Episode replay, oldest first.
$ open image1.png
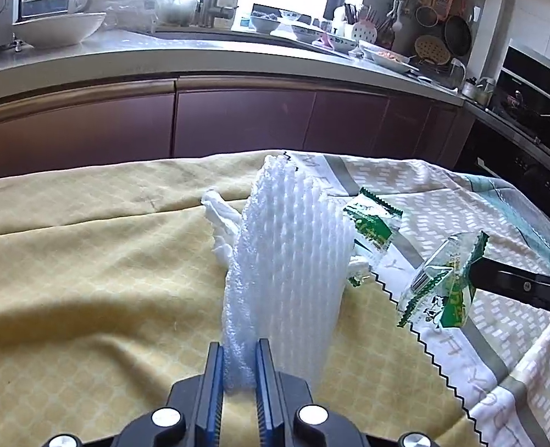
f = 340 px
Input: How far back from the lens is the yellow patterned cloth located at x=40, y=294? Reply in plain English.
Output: Measured from the camera, the yellow patterned cloth located at x=40, y=294 is 0.156 meters away.
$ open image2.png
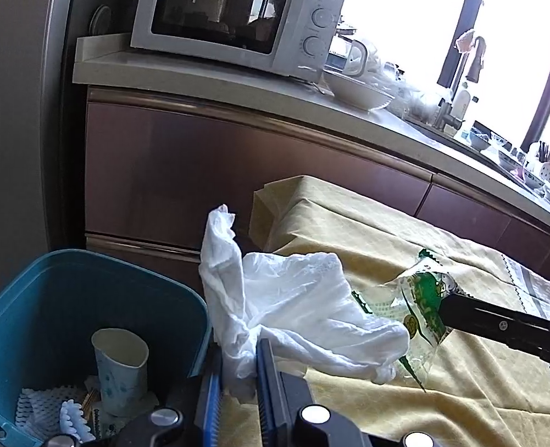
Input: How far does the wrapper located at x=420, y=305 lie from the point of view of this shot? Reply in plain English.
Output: Looking through the camera, the wrapper located at x=420, y=305 is about 0.166 meters away.
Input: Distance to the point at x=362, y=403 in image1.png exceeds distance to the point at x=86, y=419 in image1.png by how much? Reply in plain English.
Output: With the point at x=86, y=419 in image1.png set to zero depth, the point at x=362, y=403 in image1.png sits at 0.046 meters.
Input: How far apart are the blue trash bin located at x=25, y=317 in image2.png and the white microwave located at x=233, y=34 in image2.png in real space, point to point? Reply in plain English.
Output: Going straight from the blue trash bin located at x=25, y=317 in image2.png to the white microwave located at x=233, y=34 in image2.png covers 0.674 meters.
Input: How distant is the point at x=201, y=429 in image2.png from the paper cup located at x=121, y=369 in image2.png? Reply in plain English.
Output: Straight-line distance, the paper cup located at x=121, y=369 in image2.png to the point at x=201, y=429 in image2.png: 0.246 meters.
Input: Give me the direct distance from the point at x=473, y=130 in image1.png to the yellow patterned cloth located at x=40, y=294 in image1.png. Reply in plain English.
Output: Taking depth into account, the point at x=473, y=130 in image1.png and the yellow patterned cloth located at x=40, y=294 in image1.png are 1.654 meters apart.
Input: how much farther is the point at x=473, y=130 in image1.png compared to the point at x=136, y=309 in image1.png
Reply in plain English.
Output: The range offset of the point at x=473, y=130 in image1.png beyond the point at x=136, y=309 in image1.png is 1.165 meters.
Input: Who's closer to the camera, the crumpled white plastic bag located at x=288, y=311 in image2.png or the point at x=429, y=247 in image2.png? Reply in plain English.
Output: Between the crumpled white plastic bag located at x=288, y=311 in image2.png and the point at x=429, y=247 in image2.png, the lens is nearest to the crumpled white plastic bag located at x=288, y=311 in image2.png.
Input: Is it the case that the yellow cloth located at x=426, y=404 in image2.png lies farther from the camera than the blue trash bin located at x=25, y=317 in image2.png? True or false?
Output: false
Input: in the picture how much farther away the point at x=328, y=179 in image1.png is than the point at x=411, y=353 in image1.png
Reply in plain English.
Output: The depth offset of the point at x=328, y=179 in image1.png relative to the point at x=411, y=353 in image1.png is 0.162 meters.
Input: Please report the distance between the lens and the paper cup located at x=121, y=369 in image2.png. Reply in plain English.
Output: Seen from the camera, the paper cup located at x=121, y=369 in image2.png lies at a depth of 0.266 meters.
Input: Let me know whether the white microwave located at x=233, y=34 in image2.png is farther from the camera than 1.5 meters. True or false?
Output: false
